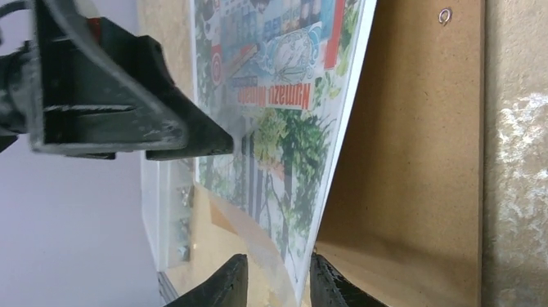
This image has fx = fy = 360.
* **left or right the brown backing board at (401,227):** right
